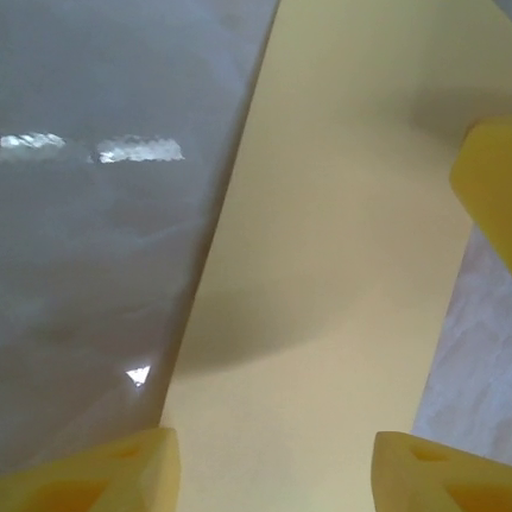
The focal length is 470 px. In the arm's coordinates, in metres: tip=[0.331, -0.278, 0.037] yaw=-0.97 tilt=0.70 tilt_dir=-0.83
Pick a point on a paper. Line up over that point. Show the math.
Paper: pixel (340, 290)
Going straight down, the gripper lands at: (218, 403)
Error right in the picture: about 0.039 m
Error up in the picture: about 0.019 m
Picture right, in the arm's axes = (cos(yaw), sin(yaw)) = (cos(-0.97), sin(-0.97)) = (0.565, -0.825)
Picture up, in the arm's axes = (-sin(yaw), cos(yaw)) = (0.825, 0.565)
Move = error right * picture right + error up * picture up = 0.039 * (0.565, -0.825) + 0.019 * (0.825, 0.565) = (0.038, -0.021) m
Target = tip + move = (0.331, -0.278) + (0.038, -0.021) = (0.369, -0.299) m
Distance to move = sqrt(0.038^2 + (-0.021)^2) = 0.043 m
Lined up before the move (within 0.02 m)? 0.043 >= 0.02, so no
